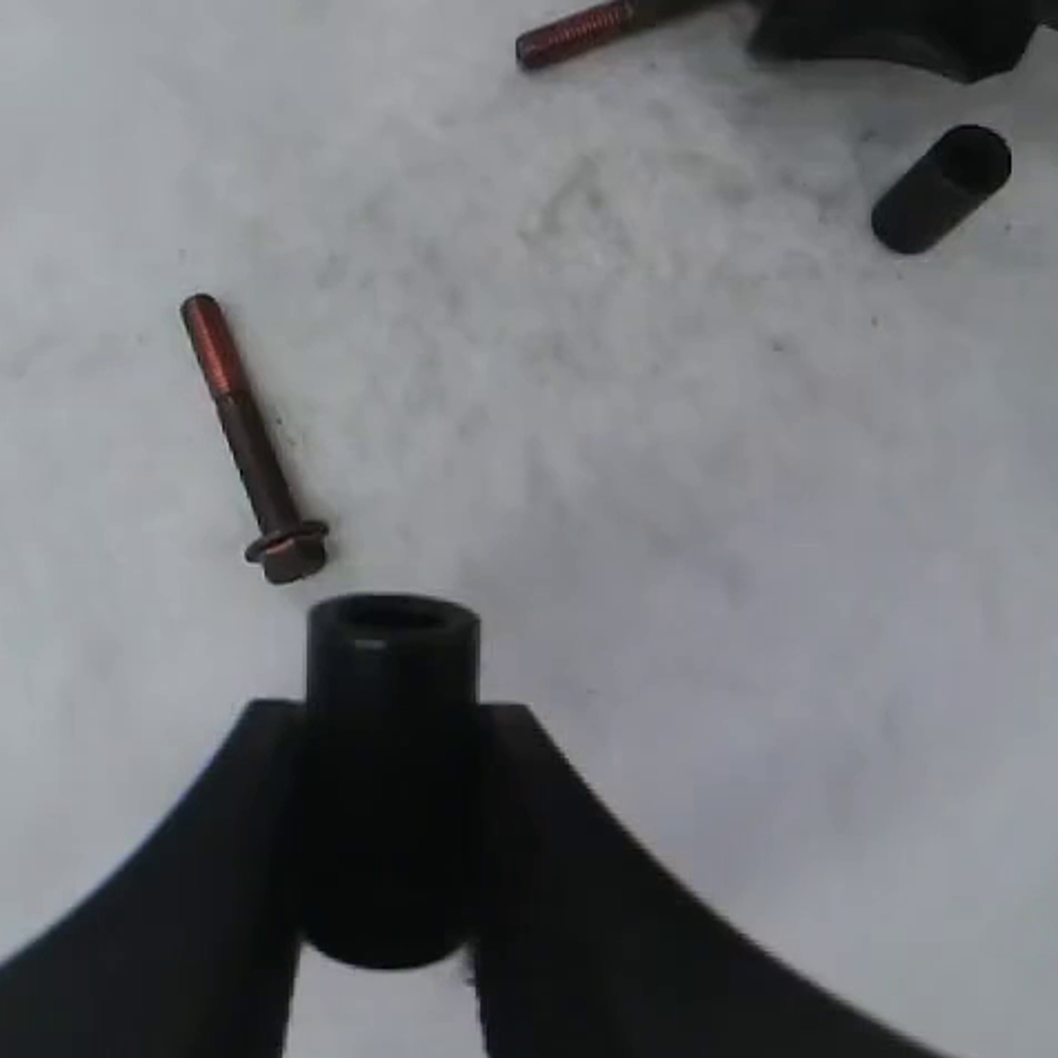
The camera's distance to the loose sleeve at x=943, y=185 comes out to 25 centimeters.
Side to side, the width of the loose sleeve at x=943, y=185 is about 2 centimeters.
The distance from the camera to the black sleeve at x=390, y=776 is 10 centimeters.
